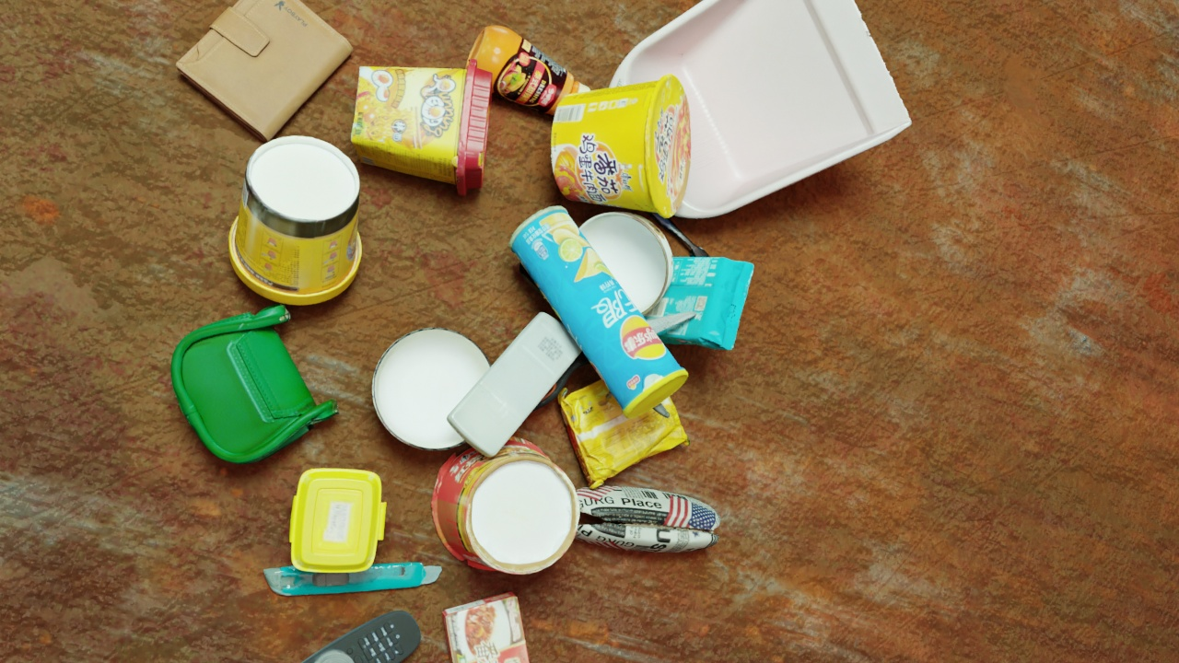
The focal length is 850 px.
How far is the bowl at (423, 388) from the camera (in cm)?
82.4
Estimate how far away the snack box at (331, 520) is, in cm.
78.1
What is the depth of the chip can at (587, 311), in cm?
81.3
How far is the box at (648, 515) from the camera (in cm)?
88.8
